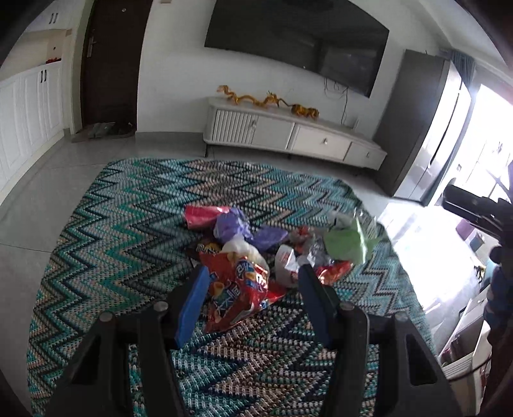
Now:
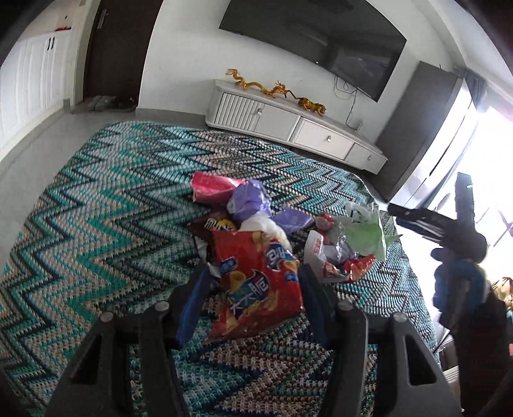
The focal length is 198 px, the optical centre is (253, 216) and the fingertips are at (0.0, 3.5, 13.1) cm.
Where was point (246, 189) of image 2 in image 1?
[225, 217]
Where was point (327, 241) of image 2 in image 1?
[302, 251]
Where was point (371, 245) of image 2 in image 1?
[350, 250]
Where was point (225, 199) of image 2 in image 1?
[213, 225]
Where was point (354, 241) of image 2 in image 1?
[333, 248]
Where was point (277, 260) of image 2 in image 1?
[242, 272]
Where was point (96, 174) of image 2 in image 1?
[107, 212]
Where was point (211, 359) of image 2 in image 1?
[206, 351]
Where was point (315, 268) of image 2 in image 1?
[283, 277]
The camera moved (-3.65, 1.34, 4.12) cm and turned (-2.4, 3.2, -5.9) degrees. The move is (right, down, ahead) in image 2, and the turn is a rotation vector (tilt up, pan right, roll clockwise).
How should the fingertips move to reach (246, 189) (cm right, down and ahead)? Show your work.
Same point in image 1: (225, 217)
Lens distortion: small
With the camera's turn undone = (225, 217) rotated by (2.4, -3.2, 5.9) degrees = (214, 205)
Shift in x = 214 - 246 = -32 px
Pixels from centre = 214 - 253 = -39 px
Depth = (focal length · move right - pixels from centre · move ahead) / shift = (198 · (-3.65) - (-39) · 4.12) / (-32) = (-722.7 - (-160.68)) / (-32) = -562.02 / (-32) = 17.6 cm
Right of the camera = (x - centre x) · depth / focal length = (246 - 253) · 17.6 / 198 = -0.6 cm
Down from the camera = (y - centre y) · depth / focal length = (189 - 216) · 17.6 / 198 = -2.4 cm
Offset = (right, down, depth) - fingertips = (-0.6, -2.4, 17.6) - (0.0, 3.5, 13.1) = (-0.6, -5.9, 4.5) cm
Between the fingers? no
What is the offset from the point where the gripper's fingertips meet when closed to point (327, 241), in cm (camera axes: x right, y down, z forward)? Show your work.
Same point in image 1: (302, 251)
Lens distortion: too large to triangulate
Depth ≈ 19.3 cm
Right of the camera ≈ 7.6 cm
Down from the camera ≈ 2.6 cm
Offset = (right, down, depth) - fingertips = (7.6, 2.6, 19.3) - (0.0, 3.5, 13.1) = (7.6, -0.9, 6.2) cm
Between the fingers? no
